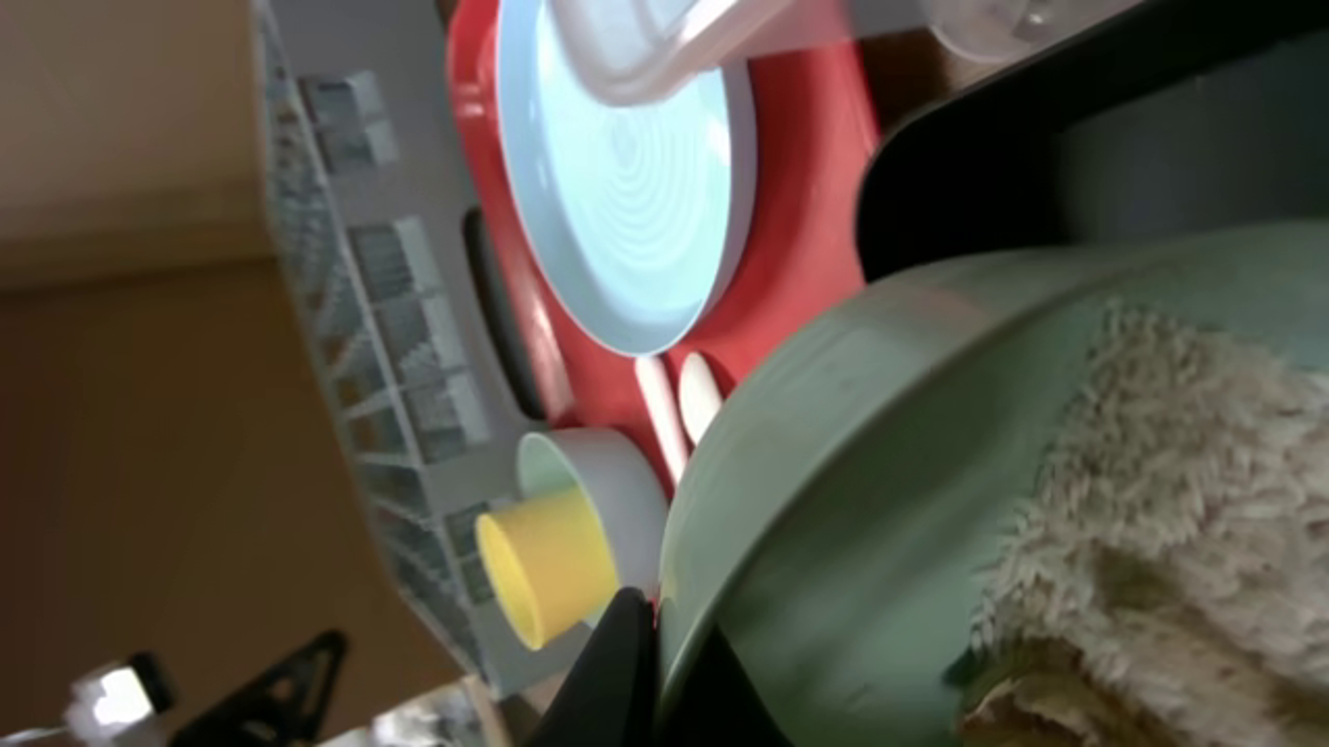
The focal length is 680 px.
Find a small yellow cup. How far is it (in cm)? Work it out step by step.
Location: (547, 552)
Edges: (527, 501), (572, 626)
Size in the image = sqrt((572 - 527)**2 + (626 - 501)**2) = 133 px
Actual size ~ 6.6 cm
Distance from the camera = focal length * actual size / size in the image = 680 * 6.6 / 133 = 33.7 cm
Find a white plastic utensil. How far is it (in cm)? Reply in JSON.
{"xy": [698, 391], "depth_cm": 29.6}
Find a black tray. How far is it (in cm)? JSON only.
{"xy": [1147, 135], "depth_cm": 13.5}
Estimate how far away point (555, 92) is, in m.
0.32
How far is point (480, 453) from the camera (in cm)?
43.2
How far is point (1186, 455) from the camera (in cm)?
11.1
